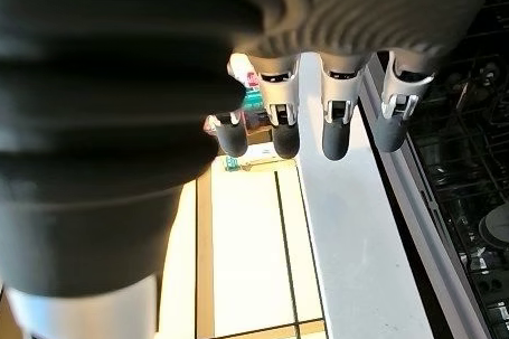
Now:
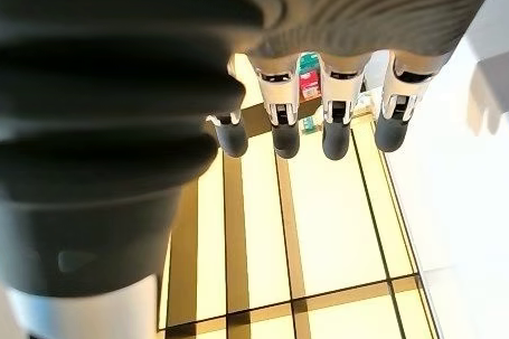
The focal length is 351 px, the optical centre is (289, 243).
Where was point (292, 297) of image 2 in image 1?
[197, 338]
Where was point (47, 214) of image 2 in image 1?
on the gripper
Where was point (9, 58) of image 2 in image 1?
on the gripper
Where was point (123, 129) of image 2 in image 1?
on the gripper
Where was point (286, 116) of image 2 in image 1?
on the gripper
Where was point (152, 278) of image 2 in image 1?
on the gripper
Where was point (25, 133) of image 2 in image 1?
on the gripper
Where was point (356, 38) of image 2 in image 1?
on the gripper
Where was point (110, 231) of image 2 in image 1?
on the gripper
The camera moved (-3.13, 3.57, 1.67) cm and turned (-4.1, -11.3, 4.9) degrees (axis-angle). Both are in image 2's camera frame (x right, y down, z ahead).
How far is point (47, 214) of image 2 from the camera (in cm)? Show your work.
Same point in image 1: it moves with the camera, so can't triangulate
Depth by eye ≈ 5.8 cm
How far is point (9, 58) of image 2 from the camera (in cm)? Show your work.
Same point in image 1: it moves with the camera, so can't triangulate
Depth by eye ≈ 4.8 cm
